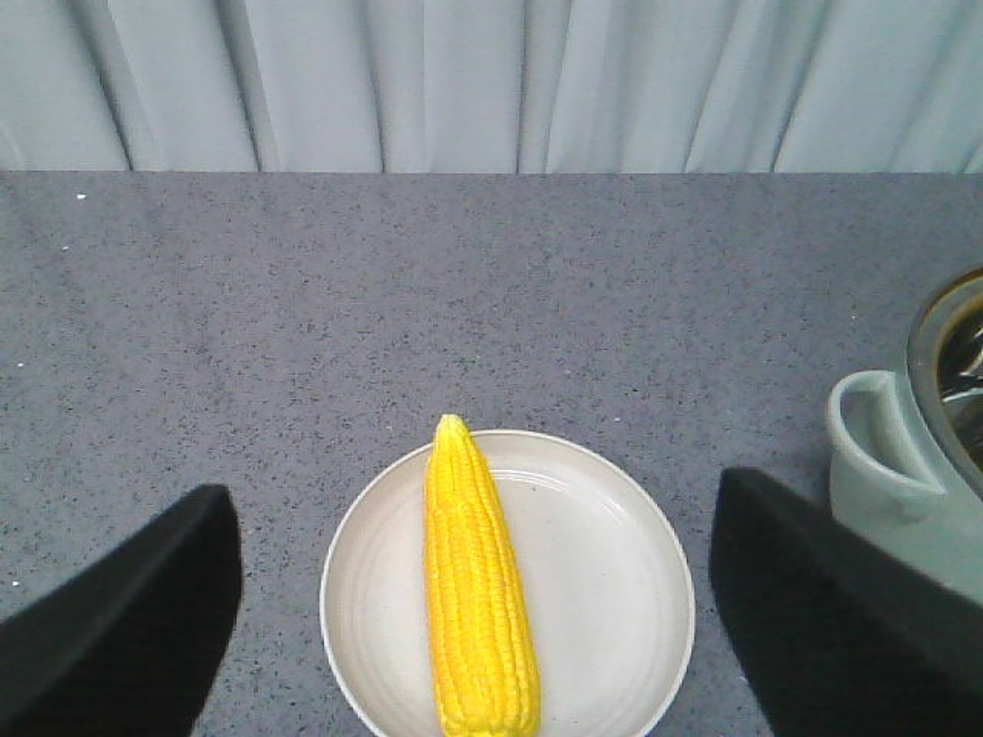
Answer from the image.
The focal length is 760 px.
**Question:** Before grasping the white plate at (x=602, y=561), does the gripper need to go left? Return a boolean.
**Answer:** false

**Question:** how far till the fingertips are even with the white plate at (x=602, y=561)
**Answer:** 25.4 cm

**Question:** Before grasping the brighter cob at (x=483, y=659), what lateral and vertical alignment move is needed?
**Answer:** right 0.6 cm, then down 19.8 cm

**Question:** What's the forward offset of the brighter cob at (x=483, y=659) from the fingertips along the tool axis?
**Answer:** 17.4 cm

**Question:** In the gripper frame, how far must I translate up or down so I'm aligned with the white plate at (x=602, y=561)?
**Answer:** down 20.7 cm

